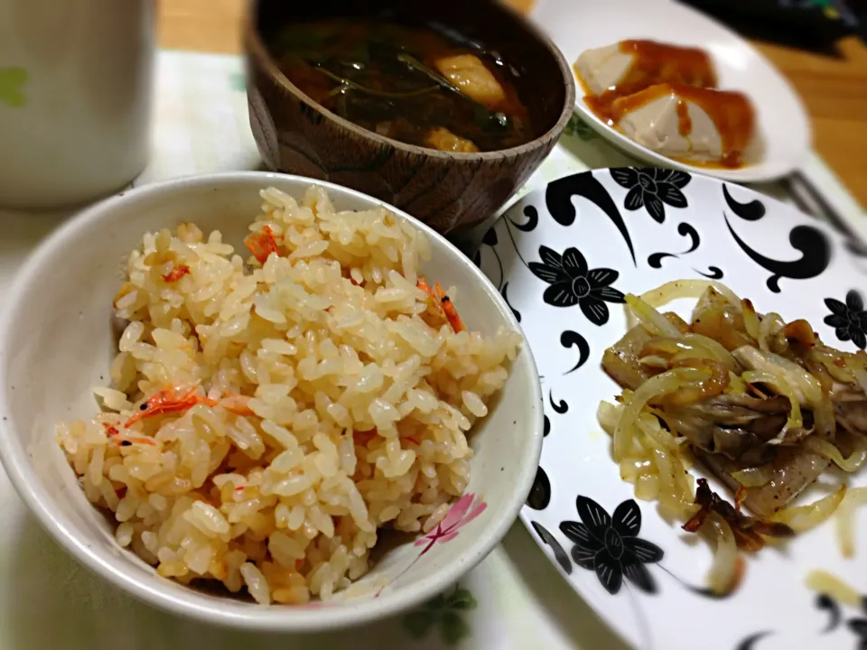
How far would I have to move to get from the spot at 9,32 to the miso soup at pixel 408,82 in a straight line? around 13.1 cm
Could you estimate how far the miso soup is from the camera? around 35.5 cm
Find the distance between the spot at 538,332 and the camera. around 34.2 cm
